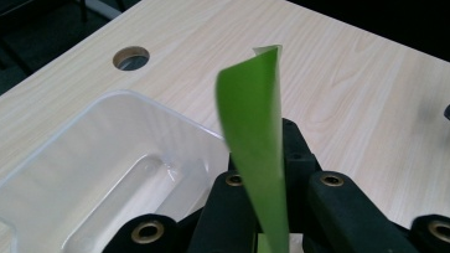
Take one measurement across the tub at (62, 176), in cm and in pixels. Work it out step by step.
Physical size ≈ 15.9 cm
Edges: (11, 247), (193, 122)
Apparent size = √((193 − 11)² + (247 − 122)²) = 221 px
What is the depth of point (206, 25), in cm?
42.2
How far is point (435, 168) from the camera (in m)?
0.31
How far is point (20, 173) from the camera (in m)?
0.18
